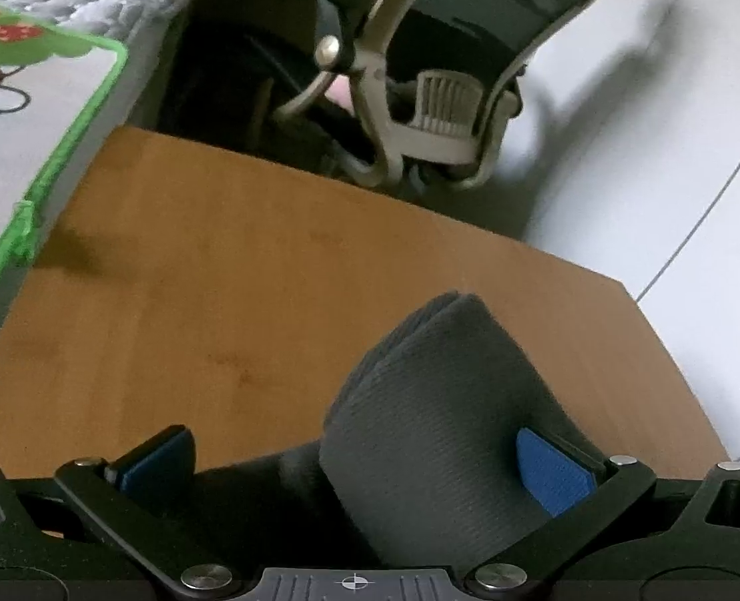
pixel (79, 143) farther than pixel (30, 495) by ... 20.0 cm.
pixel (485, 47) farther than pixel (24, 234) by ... 66.5 cm.
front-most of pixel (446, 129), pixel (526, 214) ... Pixel (446, 129).
